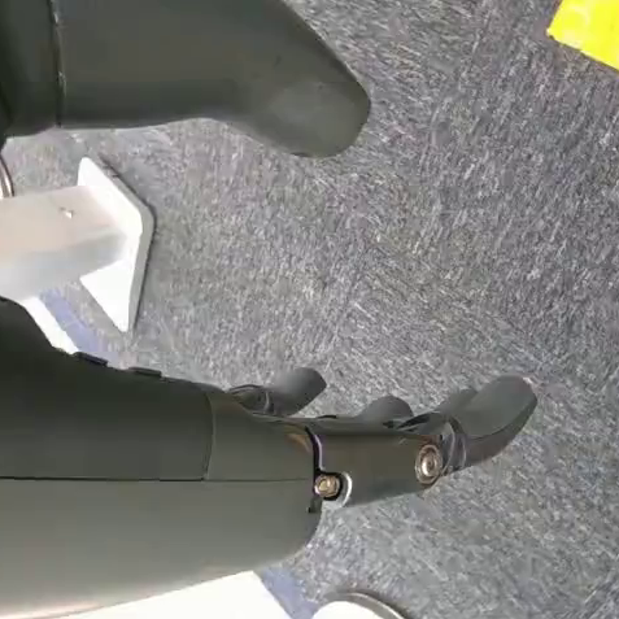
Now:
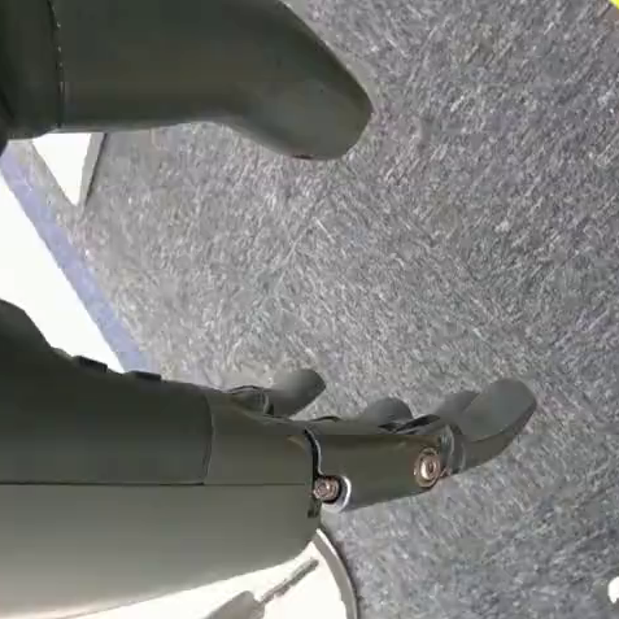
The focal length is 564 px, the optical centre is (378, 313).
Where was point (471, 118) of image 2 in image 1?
[485, 182]
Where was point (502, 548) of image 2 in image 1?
[600, 605]
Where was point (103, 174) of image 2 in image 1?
[147, 300]
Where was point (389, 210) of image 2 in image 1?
[423, 280]
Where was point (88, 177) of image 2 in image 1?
[135, 303]
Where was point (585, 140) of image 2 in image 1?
[596, 180]
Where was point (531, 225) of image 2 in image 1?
[561, 267]
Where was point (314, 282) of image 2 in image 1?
[361, 362]
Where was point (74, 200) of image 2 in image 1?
[123, 327]
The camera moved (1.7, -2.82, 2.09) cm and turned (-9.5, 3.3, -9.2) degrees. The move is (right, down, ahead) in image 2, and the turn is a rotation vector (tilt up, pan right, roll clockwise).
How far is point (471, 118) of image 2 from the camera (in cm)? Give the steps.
Same point in image 1: (485, 182)
Lens distortion: small
Without the rotation = (485, 182) rotated by (9.5, -3.3, 9.2) degrees = (484, 98)
Disparity in y = 98 - 118 = -20 px
Pixels from centre = 98 - 313 = -215 px
Depth = (focal length * move down - pixels from centre * move ahead) / disparity = (564 * (-2.82) - (-215) * 2.09) / (-20) = (-1590.48 - (-449.35)) / (-20) = -1141.13 / (-20) = 57.1 cm
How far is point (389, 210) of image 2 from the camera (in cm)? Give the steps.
Same point in image 1: (423, 280)
Lens distortion: small
Without the rotation = (423, 280) rotated by (9.5, -3.3, 9.2) degrees = (404, 190)
Disparity in y = 190 - 210 = -20 px
Pixels from centre = 190 - 313 = -123 px
Depth = (focal length * move down - pixels from centre * move ahead) / disparity = (564 * (-2.82) - (-123) * 2.09) / (-20) = (-1590.48 - (-257.07)) / (-20) = -1333.41 / (-20) = 66.7 cm
